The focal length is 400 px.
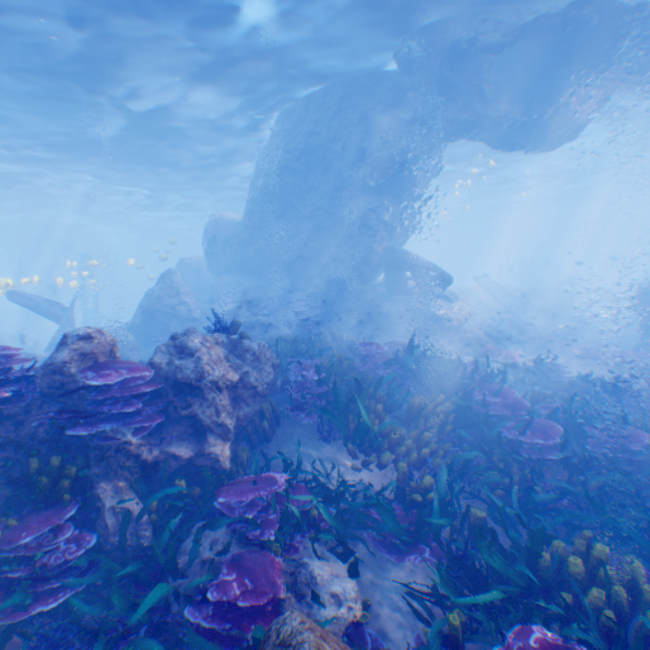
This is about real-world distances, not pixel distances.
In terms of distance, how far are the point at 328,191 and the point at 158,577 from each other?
17488 millimetres

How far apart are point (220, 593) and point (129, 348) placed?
12.4 m

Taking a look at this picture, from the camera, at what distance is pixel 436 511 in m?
5.91

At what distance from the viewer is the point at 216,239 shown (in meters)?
22.9

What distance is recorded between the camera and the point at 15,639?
432 centimetres

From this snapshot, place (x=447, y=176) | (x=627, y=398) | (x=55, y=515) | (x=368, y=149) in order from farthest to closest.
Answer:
(x=447, y=176)
(x=368, y=149)
(x=627, y=398)
(x=55, y=515)

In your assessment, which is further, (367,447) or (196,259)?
(196,259)

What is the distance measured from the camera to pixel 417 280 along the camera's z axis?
18957 mm

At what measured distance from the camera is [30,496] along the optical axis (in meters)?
5.54

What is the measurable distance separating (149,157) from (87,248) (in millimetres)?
27207

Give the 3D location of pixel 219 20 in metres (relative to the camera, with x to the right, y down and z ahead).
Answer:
(-3.46, -9.91, 12.53)

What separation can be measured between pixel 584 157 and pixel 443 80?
967 inches

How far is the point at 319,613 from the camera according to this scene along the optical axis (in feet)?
14.6

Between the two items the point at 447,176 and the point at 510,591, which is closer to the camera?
the point at 510,591

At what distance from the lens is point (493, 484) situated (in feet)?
23.8

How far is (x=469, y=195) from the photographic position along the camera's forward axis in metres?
45.7

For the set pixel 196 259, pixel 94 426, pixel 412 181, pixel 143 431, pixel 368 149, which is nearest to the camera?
pixel 94 426

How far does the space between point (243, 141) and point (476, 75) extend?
1356 centimetres

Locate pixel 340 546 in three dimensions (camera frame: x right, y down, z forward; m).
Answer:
(0.20, 3.14, 5.91)

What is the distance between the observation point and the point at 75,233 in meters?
45.0

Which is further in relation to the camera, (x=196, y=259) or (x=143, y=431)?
(x=196, y=259)

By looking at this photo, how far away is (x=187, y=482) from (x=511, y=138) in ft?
62.5

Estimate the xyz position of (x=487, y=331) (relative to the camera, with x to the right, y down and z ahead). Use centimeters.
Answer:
(1061, 39, 2773)
